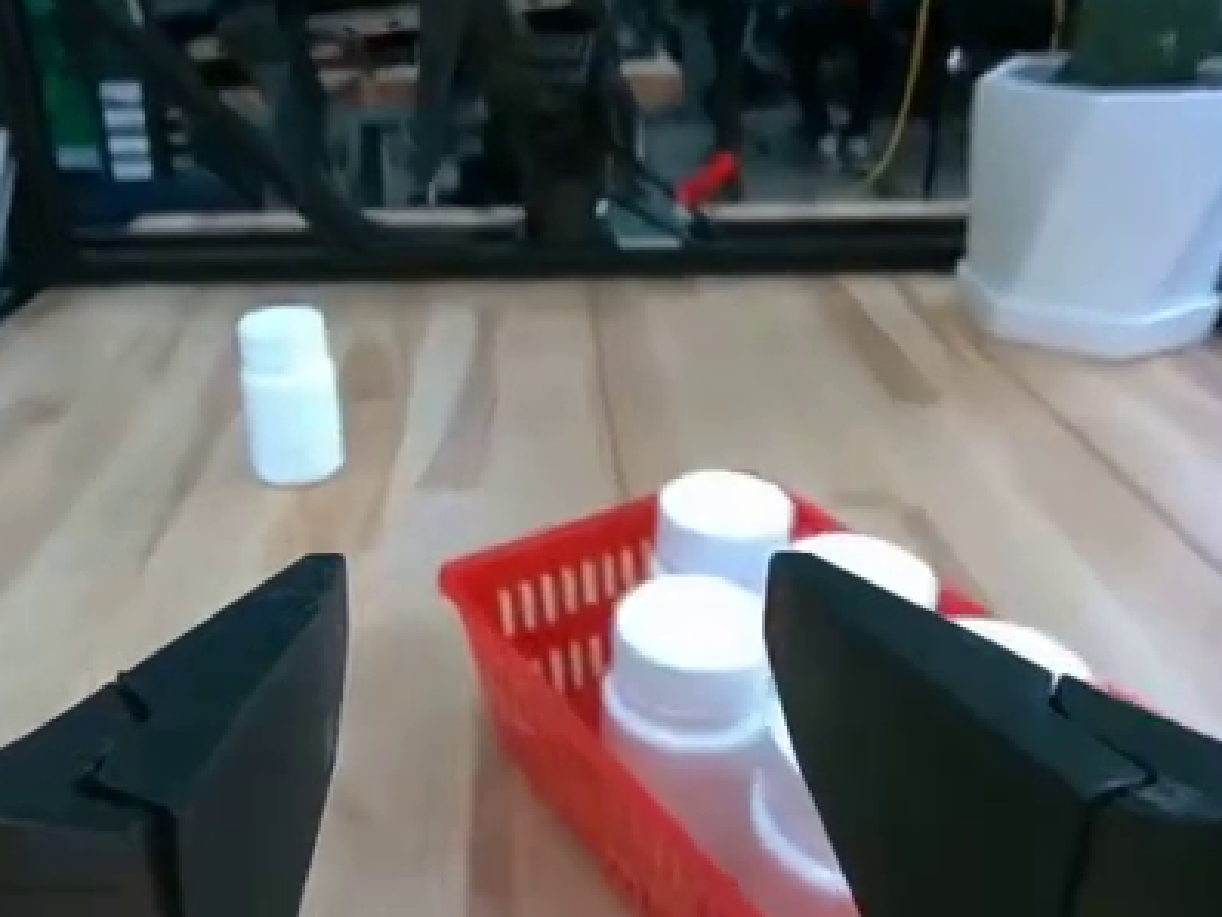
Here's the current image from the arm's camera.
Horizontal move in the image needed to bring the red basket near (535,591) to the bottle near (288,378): left.
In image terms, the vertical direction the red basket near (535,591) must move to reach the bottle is up.
